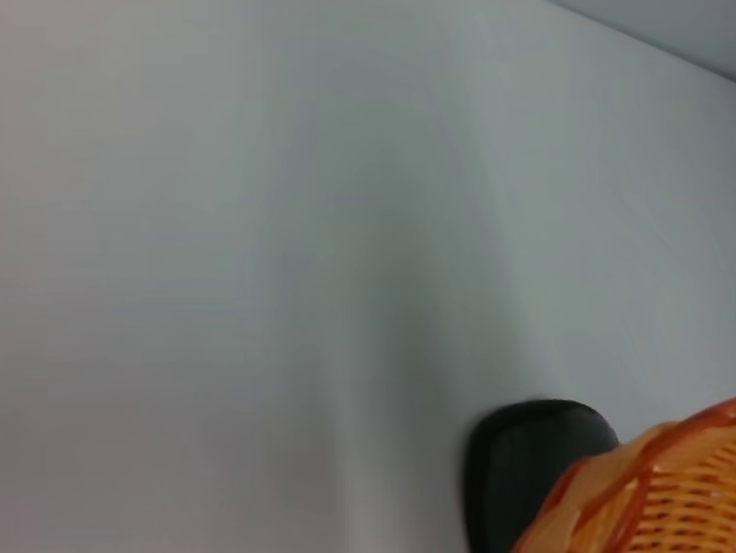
Q1. Find the depth of the point at <263, 469>.
Options: 0.298 metres | 0.178 metres
A1. 0.298 metres

Q2. The point at <663, 6> vs the point at <33, 266>: is the first one nearer the camera?
Options: No | Yes
A2. No

Q3. What distance is the point at <87, 246> from the camera at?
Options: 0.190 metres | 0.271 metres
A3. 0.271 metres

Q4. Between the point at <226, 390> and the point at <462, 399>, what's closest to the camera?
Options: the point at <462, 399> | the point at <226, 390>
A4. the point at <226, 390>

Q5. Estimate the distance from the camera to the point at <68, 211>.
Options: 0.269 metres | 0.138 metres
A5. 0.269 metres

Q6. How far apart are the point at <263, 469> and the point at <462, 399> in real space, point to point?
Options: 0.103 metres | 0.466 metres | 0.171 metres | 0.282 metres
A6. 0.103 metres

